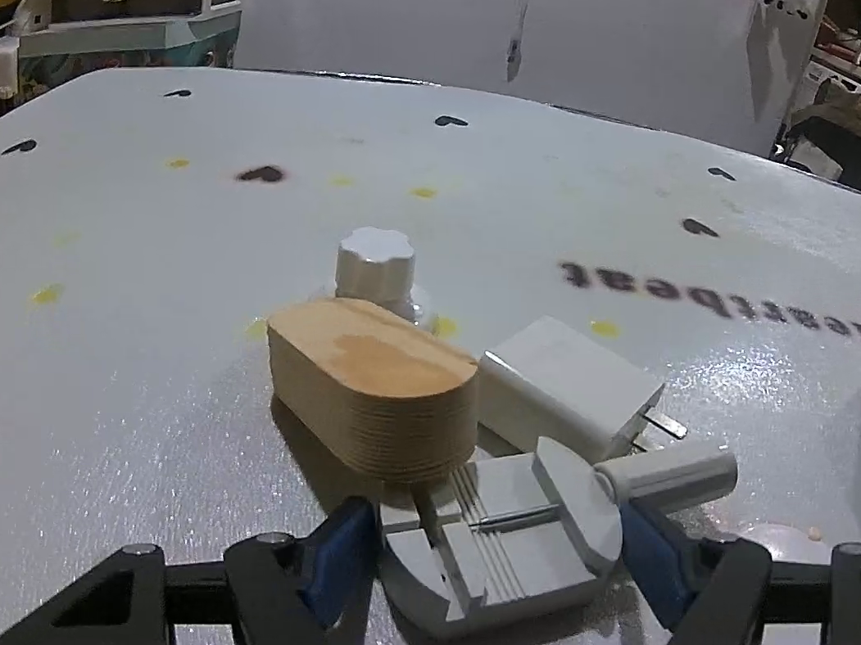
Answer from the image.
If the robot exchanged the positions of the white charger and the oval wooden block @ <378, 394>, would the oval wooden block @ <378, 394> appear on the right or left of the white charger? right
If the arm drove the camera straight at either of the oval wooden block @ <378, 394> or the white knob at the same speed, which would leave more time to stop before impact? the white knob
Looking at a see-through print of this image from the printed side, is the white charger to the left or right of the white knob? right
If the photo were flipped horizontally, which side would the side handle be on, left or right? left
If the arm slides the white knob to the left in the image, does that move it away from or toward the side handle? away from
